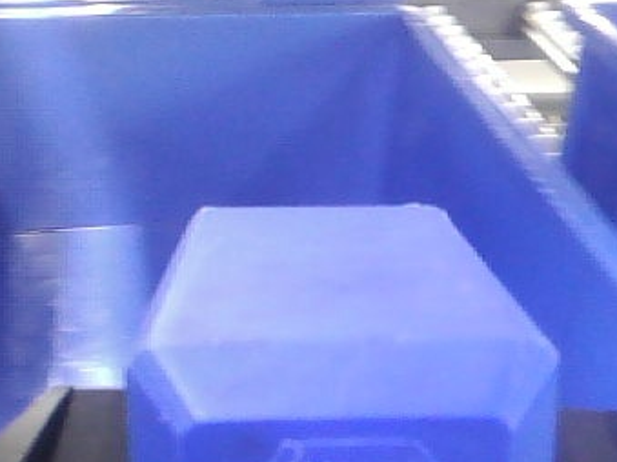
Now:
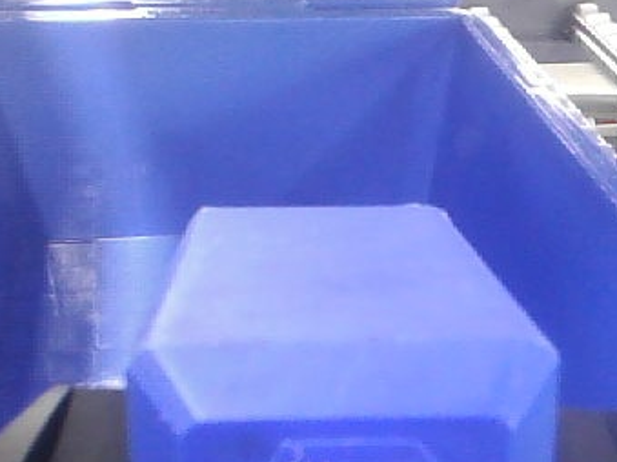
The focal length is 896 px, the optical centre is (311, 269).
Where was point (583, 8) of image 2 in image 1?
[534, 6]
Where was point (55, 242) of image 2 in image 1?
[18, 232]
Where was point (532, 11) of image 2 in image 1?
[486, 10]
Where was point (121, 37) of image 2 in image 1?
[80, 33]
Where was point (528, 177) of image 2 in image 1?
[469, 164]
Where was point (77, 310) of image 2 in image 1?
[40, 296]
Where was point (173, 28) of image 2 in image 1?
[131, 24]
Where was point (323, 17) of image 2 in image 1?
[274, 13]
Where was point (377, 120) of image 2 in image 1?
[329, 113]
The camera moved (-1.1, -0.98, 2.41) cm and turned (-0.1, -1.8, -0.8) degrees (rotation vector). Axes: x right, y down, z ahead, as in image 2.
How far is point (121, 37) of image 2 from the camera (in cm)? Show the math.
Match in image 1: (80, 33)
Lens distortion: small
With the camera's turn undone = (80, 33) rotated by (0.1, 1.8, 0.8) degrees = (113, 30)
Parallax in x = 113 - 121 = -8 px, too small to triangulate
Depth ≈ 58.7 cm
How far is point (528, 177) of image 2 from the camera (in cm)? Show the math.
Match in image 1: (469, 164)
Lens distortion: small
With the camera's turn undone = (469, 164) rotated by (0.1, 1.8, 0.8) degrees = (500, 164)
Parallax in x = 500 - 528 = -28 px
Pixels from centre = 500 - 311 = 189 px
Depth = (focal length * move right - pixels from centre * move ahead) / parallax = (896 * (-1.1) - 189 * 2.41) / (-28) = (-985.6 - 455.49) / (-28) = -1441.09 / (-28) = 51.5 cm
